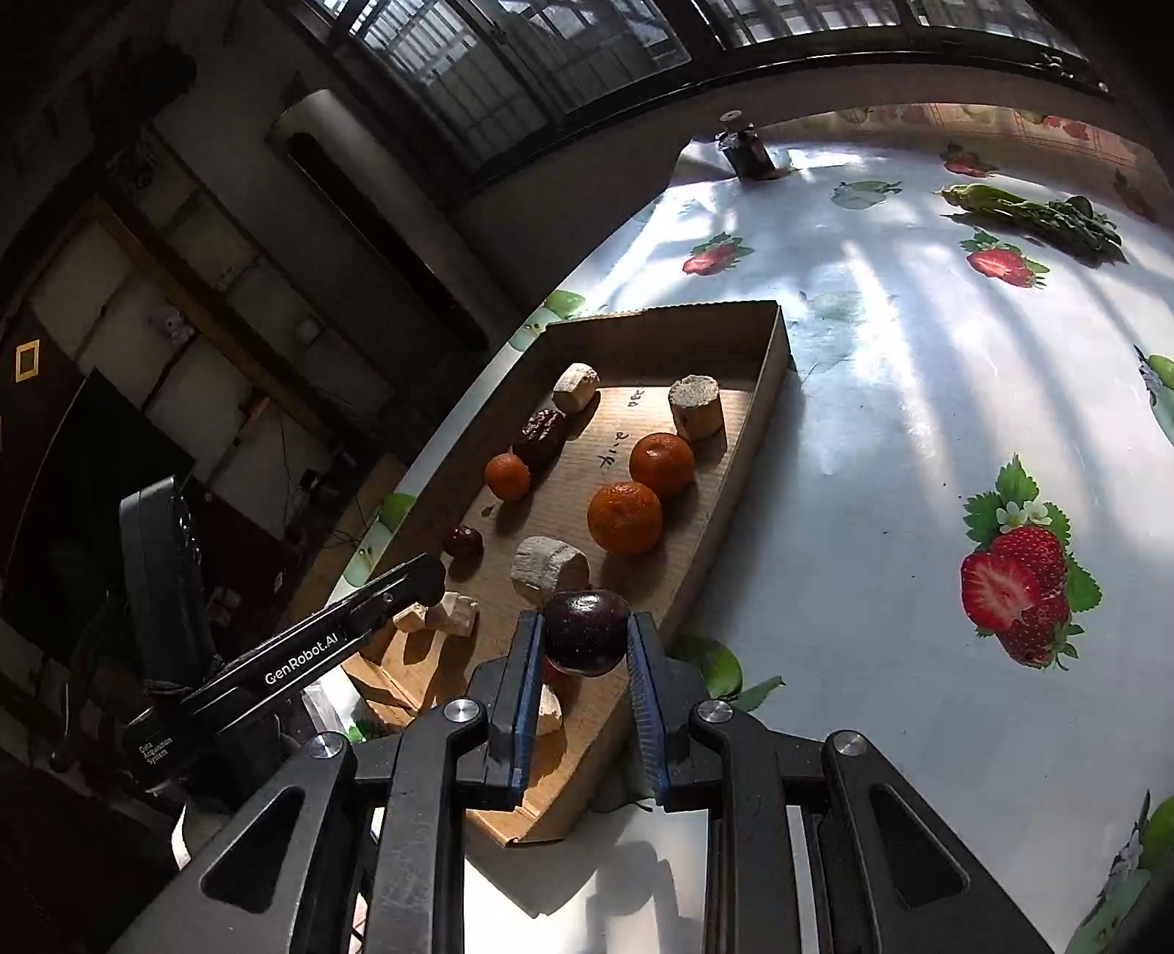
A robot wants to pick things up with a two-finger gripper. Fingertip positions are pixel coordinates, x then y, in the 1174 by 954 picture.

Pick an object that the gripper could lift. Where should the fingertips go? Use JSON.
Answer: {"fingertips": [[486, 498], [556, 480]]}

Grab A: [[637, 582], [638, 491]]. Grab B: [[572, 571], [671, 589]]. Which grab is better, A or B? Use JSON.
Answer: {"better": "A", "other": "slips"}

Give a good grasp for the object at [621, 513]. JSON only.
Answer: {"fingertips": [[587, 534], [691, 539]]}

